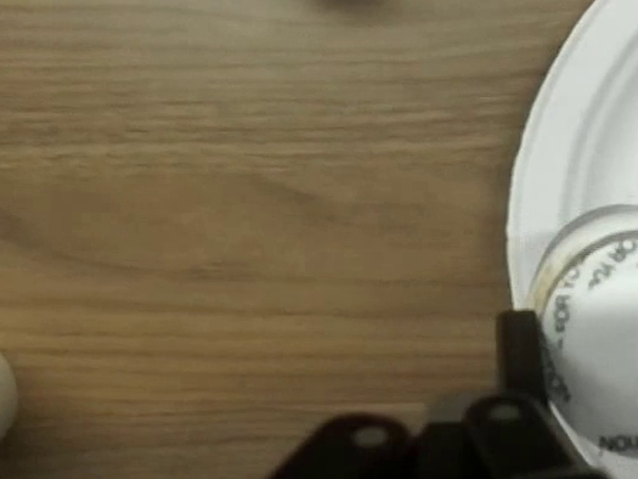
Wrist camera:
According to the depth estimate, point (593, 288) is 0.149 m from the camera.
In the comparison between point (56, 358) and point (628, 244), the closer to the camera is point (628, 244).
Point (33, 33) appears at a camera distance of 0.306 m.
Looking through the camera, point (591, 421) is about 0.151 m away.
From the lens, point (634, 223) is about 0.167 m away.
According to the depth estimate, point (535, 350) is 0.143 m from the camera.
